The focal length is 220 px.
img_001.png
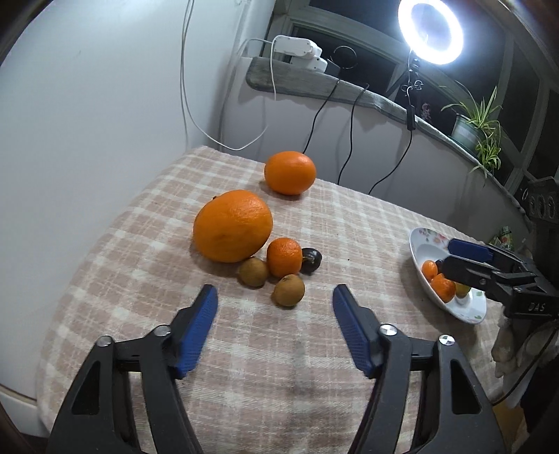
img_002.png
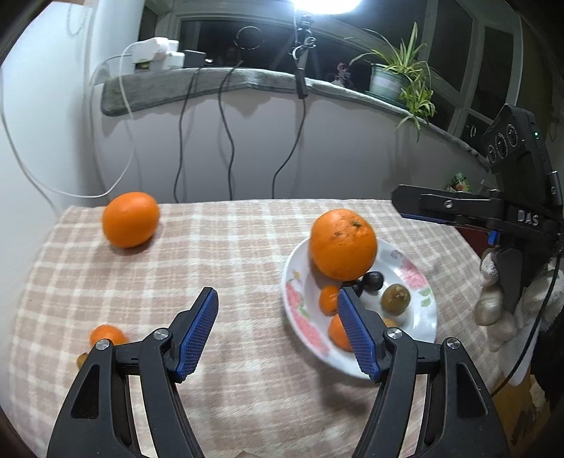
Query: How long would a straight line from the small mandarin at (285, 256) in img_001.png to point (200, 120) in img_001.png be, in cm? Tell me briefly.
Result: Best guess: 34.1 cm.
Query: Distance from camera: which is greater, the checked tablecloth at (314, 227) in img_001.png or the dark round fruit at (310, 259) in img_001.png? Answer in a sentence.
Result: The more distant is the checked tablecloth.
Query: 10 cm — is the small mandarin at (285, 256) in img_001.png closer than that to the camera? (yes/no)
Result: no
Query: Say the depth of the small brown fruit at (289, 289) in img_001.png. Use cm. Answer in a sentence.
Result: I'd estimate 16.9 cm.
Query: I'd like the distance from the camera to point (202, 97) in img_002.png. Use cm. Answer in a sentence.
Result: It's about 34.3 cm away.
